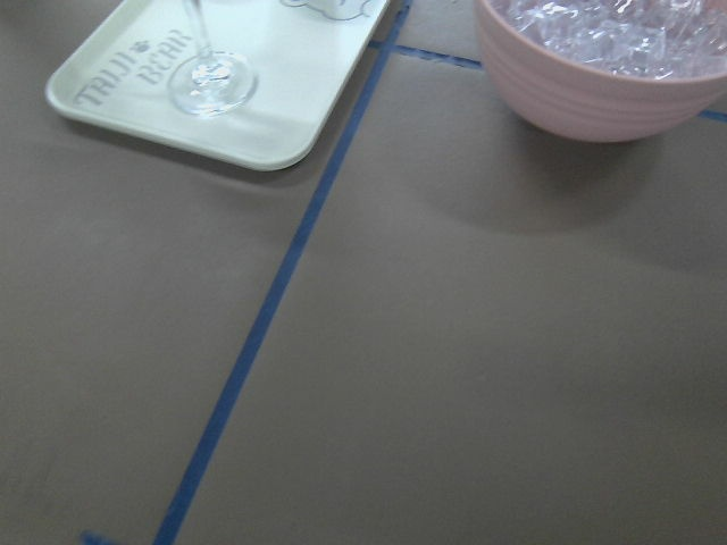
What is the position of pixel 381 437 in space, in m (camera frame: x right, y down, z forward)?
(0.009, 0.087, 0.282)

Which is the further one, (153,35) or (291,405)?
(153,35)

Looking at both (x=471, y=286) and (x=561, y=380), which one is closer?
(x=561, y=380)

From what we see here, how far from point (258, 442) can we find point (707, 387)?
0.251 metres

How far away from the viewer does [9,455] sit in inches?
10.58

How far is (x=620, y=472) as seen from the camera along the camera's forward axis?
10.77 inches

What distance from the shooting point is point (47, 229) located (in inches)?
13.67

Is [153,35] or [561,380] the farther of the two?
[153,35]

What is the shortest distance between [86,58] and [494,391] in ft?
1.338

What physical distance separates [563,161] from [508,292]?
0.121 m

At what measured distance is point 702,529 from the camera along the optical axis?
0.260 meters

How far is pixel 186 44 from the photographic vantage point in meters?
0.444

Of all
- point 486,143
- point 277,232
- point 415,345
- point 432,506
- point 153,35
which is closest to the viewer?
point 432,506

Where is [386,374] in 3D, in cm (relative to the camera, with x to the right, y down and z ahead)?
(1.3, 5.6, 30.0)

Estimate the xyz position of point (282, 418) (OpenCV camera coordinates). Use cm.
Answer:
(-4.4, 7.7, 28.4)

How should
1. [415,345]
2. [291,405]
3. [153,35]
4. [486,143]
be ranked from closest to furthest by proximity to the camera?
1. [291,405]
2. [415,345]
3. [486,143]
4. [153,35]

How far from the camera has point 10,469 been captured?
266 millimetres

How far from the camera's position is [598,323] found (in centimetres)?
31.8

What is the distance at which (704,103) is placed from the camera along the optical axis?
0.306 meters

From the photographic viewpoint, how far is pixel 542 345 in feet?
1.016

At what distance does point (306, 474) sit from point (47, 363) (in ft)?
0.520

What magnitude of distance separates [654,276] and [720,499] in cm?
13.1

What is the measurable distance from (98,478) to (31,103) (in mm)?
302
